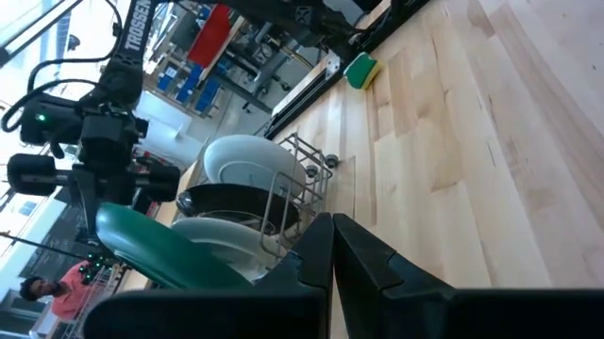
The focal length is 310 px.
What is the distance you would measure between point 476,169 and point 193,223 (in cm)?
37.6

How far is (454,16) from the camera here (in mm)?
503

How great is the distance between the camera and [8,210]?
329.0 centimetres

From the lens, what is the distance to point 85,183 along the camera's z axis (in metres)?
0.376

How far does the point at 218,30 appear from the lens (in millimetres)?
2715

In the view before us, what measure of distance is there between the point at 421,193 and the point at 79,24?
4.974m

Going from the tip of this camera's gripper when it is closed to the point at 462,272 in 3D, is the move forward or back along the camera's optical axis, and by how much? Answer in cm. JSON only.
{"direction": "forward", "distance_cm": 19.3}

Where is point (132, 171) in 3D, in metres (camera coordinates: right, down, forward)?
(-0.237, -0.001, 0.418)

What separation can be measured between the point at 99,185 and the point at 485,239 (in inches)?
18.06

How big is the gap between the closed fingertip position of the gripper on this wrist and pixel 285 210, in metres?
0.388

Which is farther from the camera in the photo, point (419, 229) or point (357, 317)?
point (419, 229)

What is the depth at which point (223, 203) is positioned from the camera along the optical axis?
470mm

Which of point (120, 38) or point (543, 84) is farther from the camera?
point (120, 38)

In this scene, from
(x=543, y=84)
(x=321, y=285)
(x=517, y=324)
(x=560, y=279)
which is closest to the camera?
(x=517, y=324)

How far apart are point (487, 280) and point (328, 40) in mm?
586

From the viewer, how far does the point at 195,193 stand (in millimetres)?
474

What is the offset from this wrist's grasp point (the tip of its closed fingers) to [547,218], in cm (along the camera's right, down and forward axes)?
(20.4, 2.2, 15.6)

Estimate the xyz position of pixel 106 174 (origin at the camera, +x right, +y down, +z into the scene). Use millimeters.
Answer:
(-262, 3, 400)

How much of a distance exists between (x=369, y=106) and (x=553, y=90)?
30.6cm

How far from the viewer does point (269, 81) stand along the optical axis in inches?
148.01

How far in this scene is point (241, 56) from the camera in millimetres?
3600

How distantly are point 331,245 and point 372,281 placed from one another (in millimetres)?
17

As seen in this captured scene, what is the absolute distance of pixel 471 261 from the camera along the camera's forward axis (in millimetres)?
301

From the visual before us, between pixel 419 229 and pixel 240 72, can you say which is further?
pixel 240 72

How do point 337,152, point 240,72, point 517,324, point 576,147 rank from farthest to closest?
point 240,72 > point 337,152 > point 576,147 > point 517,324

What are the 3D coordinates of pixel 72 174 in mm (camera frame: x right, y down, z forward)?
(-294, 3, 382)

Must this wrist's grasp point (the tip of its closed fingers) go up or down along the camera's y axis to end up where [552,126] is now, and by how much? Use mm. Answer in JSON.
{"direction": "up", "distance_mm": 65}
